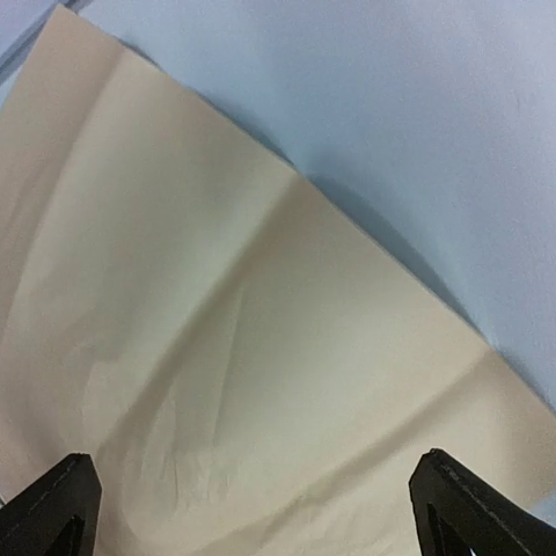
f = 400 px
For this frame, decide whether the end effector is aligned with the paper at pixel (239, 346) to within 1.5 inches. nope
Would the paper at pixel (239, 346) remain out ahead of the end effector after it moves 2.5 inches forward? yep
